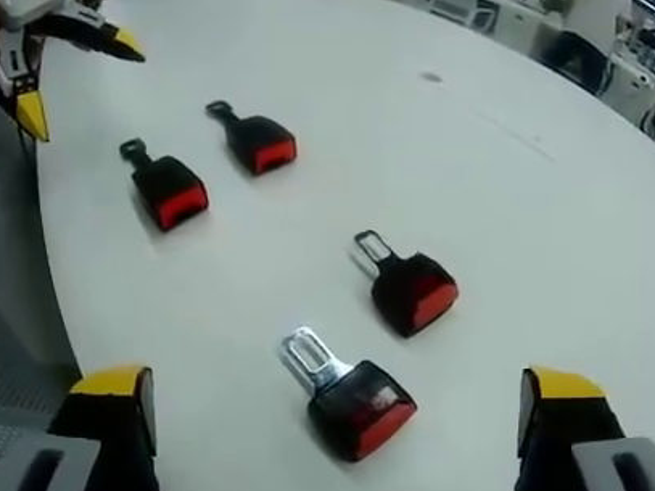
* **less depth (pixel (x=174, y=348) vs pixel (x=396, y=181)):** Pixel (x=174, y=348).
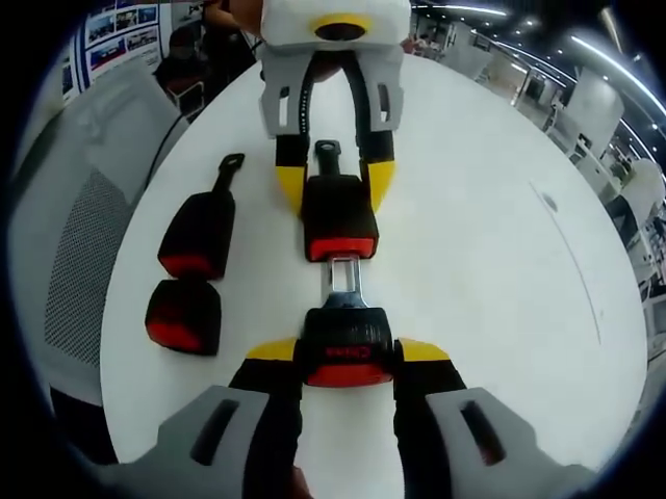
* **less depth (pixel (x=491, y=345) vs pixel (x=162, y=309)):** Pixel (x=162, y=309).
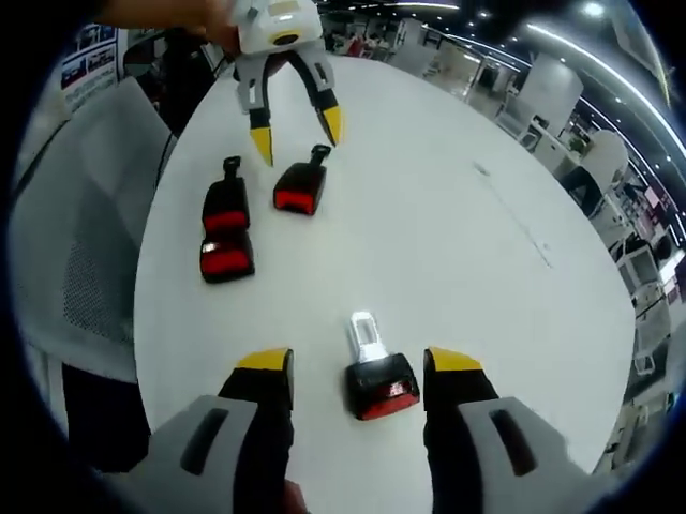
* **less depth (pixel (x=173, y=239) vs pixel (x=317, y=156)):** Pixel (x=173, y=239).
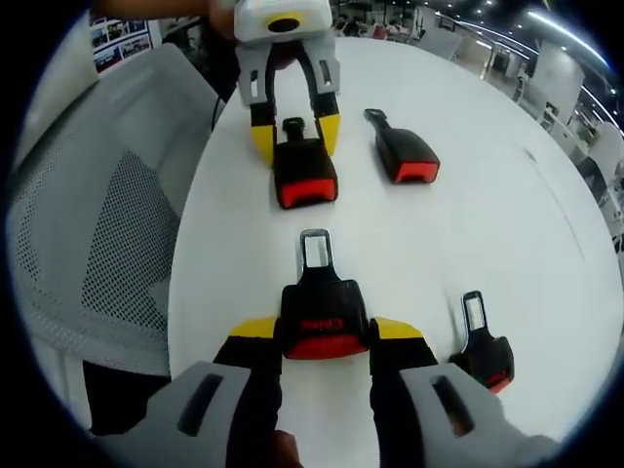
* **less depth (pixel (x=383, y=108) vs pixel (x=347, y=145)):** Pixel (x=347, y=145).
